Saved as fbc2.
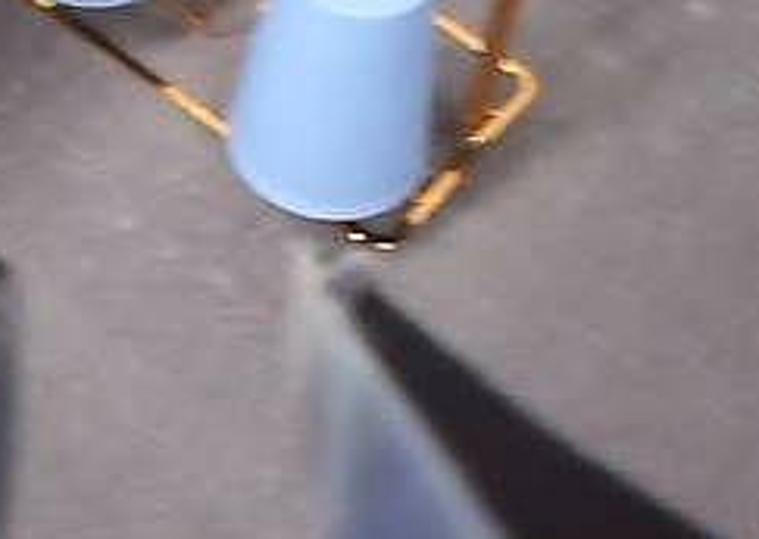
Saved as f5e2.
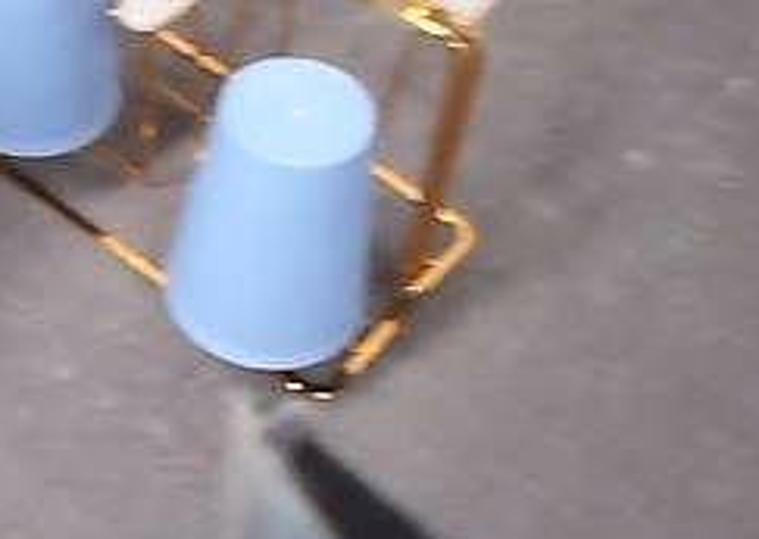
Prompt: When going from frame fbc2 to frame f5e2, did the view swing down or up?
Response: Up.

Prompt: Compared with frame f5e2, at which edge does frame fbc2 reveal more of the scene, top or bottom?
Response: Bottom.

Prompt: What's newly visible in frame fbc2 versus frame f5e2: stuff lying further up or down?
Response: Down.

